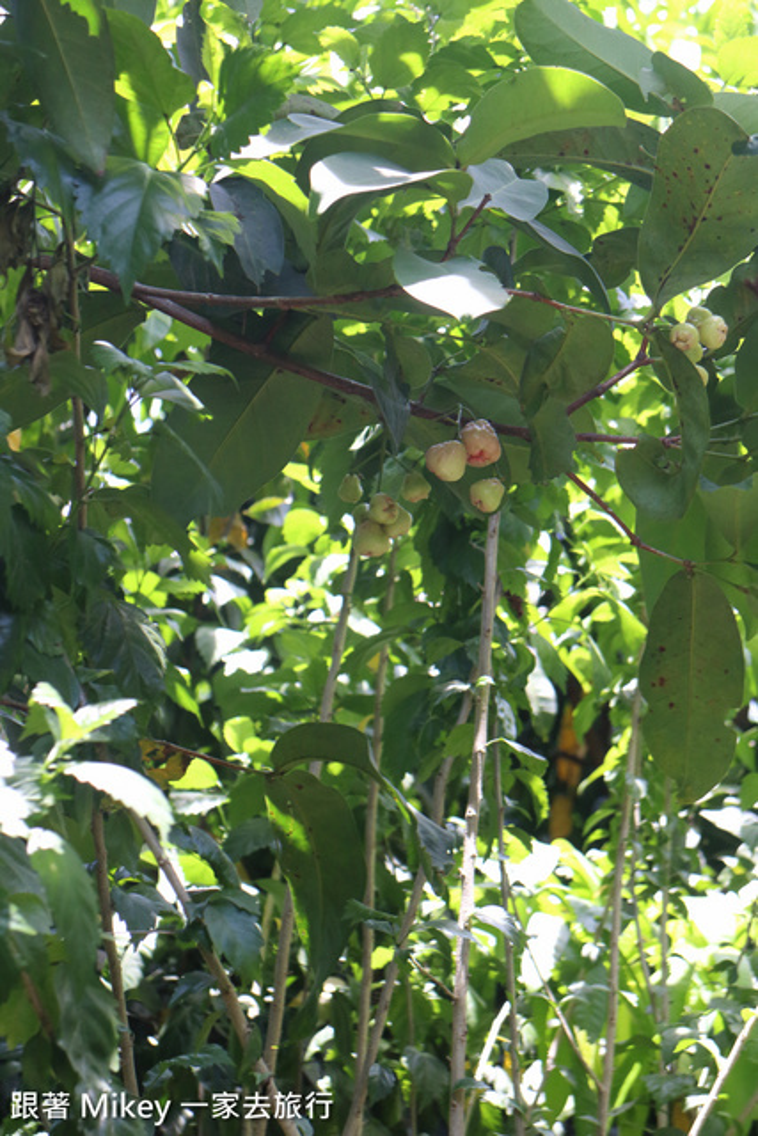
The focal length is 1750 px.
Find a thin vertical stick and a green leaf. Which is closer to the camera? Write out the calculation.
Thin vertical stick: pixel (373, 836), depth: about 209.5 cm
Green leaf: pixel (691, 682), depth: about 167.4 cm
Compare the depths: 167.4 < 209.5
Closer to the camera: green leaf
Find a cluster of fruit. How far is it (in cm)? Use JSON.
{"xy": [473, 455], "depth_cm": 165.6}
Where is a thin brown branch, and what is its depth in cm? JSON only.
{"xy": [112, 959], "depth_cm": 157.9}
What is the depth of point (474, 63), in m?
1.94
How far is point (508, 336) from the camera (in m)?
1.65
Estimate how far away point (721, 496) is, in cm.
159.5
